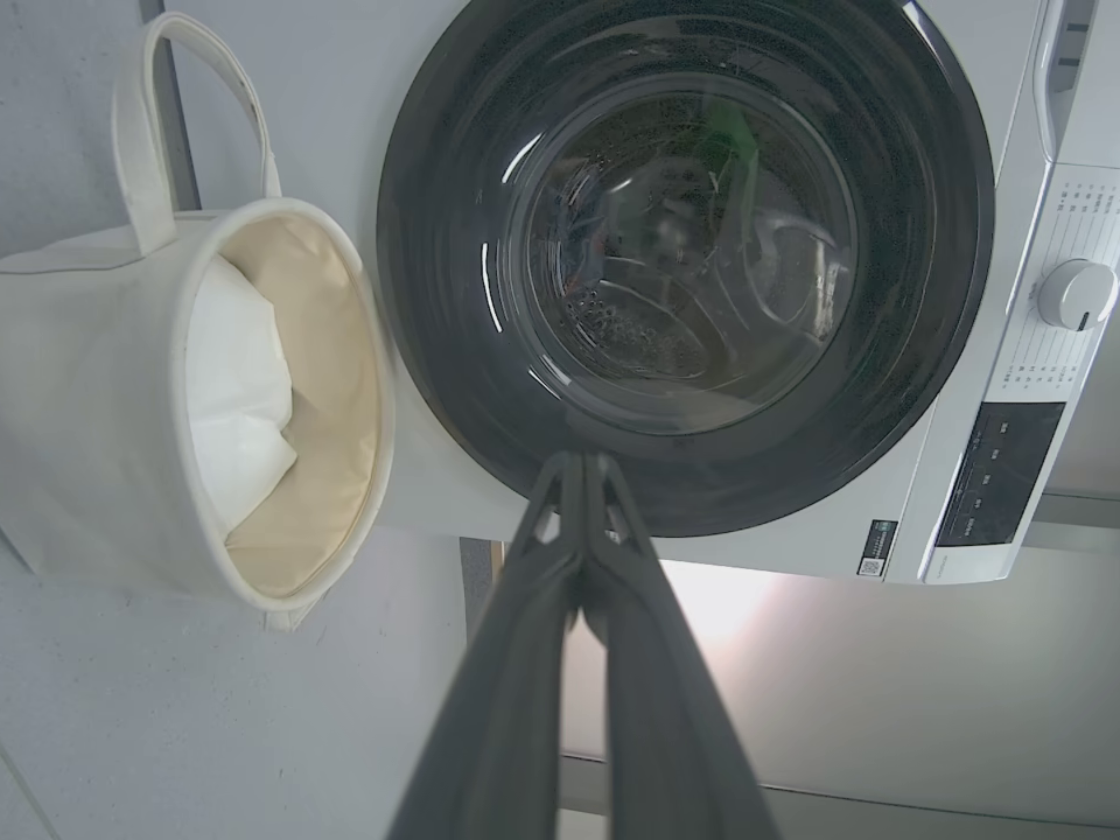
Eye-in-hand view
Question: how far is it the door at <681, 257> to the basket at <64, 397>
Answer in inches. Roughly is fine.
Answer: 17

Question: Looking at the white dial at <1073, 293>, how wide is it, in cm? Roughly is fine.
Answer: 6

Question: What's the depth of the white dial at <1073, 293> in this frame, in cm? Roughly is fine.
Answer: 44

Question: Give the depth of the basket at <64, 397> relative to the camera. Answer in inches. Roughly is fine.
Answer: 13

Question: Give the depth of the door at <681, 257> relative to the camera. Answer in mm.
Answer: 508

